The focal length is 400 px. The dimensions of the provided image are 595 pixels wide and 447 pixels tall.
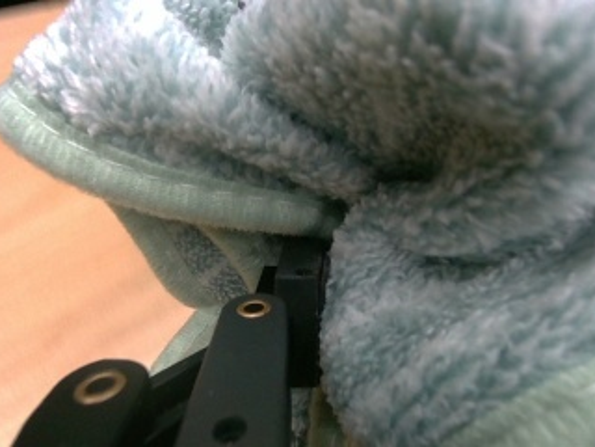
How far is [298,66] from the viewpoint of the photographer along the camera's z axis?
6.4 cm

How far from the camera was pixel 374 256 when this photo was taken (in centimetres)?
7.8

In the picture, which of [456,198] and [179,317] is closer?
[456,198]

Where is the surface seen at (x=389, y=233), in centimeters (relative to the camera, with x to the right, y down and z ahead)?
(1.8, 0.2, 7.6)

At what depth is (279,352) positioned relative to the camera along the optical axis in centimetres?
6.5

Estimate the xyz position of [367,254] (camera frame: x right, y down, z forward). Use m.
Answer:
(0.014, 0.006, 0.079)

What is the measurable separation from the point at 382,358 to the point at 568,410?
1.12 inches

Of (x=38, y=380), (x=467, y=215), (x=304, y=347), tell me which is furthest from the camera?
(x=38, y=380)

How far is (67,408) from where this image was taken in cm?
5.7

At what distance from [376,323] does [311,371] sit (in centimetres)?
2.1

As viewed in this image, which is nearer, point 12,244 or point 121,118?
point 121,118

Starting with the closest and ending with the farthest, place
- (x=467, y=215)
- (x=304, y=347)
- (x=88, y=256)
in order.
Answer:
(x=467, y=215)
(x=304, y=347)
(x=88, y=256)

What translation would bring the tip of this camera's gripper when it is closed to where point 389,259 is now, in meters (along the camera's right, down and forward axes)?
(-0.002, 0.000, -0.036)

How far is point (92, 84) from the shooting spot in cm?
7.2

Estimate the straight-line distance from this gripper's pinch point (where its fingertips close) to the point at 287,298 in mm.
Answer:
36

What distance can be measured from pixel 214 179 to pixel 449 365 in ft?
0.175

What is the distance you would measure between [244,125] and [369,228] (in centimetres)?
3.1

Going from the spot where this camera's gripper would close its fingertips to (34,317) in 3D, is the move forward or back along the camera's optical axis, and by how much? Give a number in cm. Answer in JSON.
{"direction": "forward", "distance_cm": 6.4}

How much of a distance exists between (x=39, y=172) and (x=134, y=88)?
7.88 inches

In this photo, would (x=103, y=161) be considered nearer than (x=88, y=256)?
Yes

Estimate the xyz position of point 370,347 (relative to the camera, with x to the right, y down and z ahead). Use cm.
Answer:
(1.3, 2.2, 7.1)

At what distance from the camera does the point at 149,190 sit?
0.078 m

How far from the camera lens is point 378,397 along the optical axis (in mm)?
66

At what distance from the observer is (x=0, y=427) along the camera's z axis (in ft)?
0.483

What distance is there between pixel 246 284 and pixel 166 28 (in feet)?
0.199

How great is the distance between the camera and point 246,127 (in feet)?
0.235

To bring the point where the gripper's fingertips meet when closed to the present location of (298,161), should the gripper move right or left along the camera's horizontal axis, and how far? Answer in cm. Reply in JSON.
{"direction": "left", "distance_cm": 1.9}
